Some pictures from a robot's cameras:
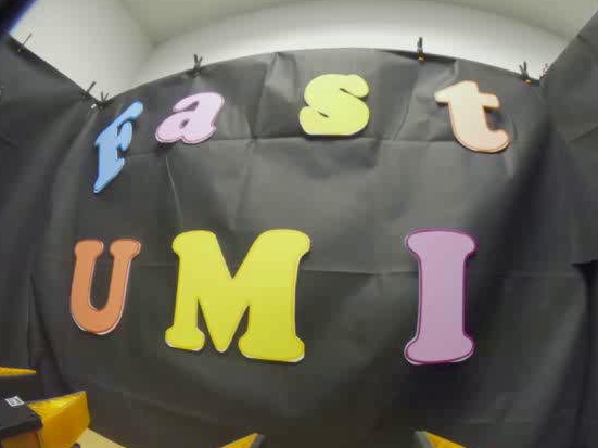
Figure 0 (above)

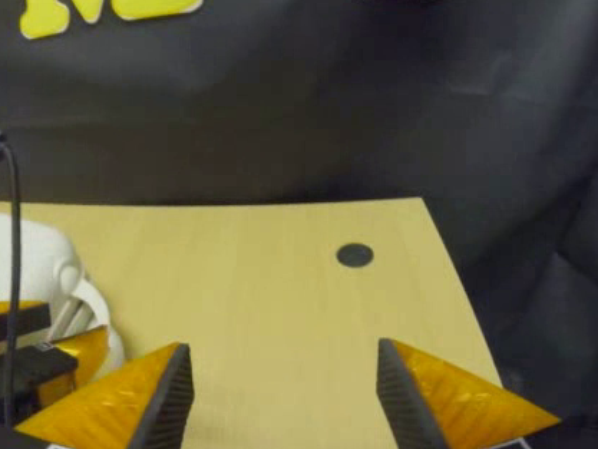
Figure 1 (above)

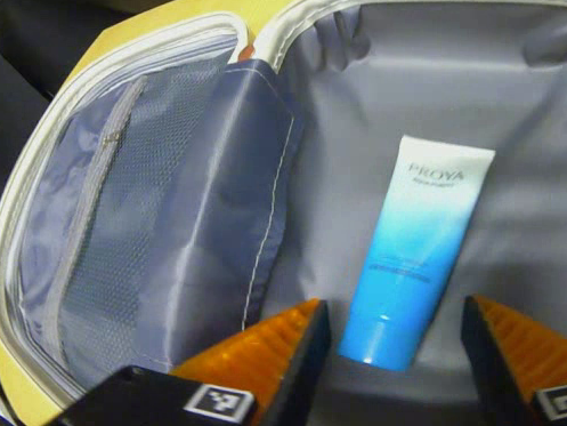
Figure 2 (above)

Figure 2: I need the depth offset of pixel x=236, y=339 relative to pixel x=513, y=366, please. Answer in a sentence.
It's 4.1 cm farther away.
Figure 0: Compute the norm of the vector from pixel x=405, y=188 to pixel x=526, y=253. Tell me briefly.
Around 36.1 cm.
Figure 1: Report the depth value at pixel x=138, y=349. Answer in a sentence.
That's 54.8 cm.
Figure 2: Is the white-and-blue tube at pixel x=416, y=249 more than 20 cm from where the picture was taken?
Nope
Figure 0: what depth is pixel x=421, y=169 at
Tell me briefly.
Approximately 82.0 cm.
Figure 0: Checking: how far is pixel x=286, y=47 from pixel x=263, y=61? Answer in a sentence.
It comes to 22.5 cm.
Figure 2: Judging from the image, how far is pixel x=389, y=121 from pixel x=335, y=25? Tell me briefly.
7.3 cm
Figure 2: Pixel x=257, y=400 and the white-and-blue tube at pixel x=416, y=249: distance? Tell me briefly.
9.3 cm or so.
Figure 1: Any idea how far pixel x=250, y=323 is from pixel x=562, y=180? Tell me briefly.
Just about 66.5 cm.
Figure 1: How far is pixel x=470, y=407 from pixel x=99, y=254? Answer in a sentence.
The distance is about 70.8 cm.
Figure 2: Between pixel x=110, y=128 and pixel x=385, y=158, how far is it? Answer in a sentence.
My estimate is 19.4 cm.
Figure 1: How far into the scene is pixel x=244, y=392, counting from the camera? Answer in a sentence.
I'd say 49.6 cm.
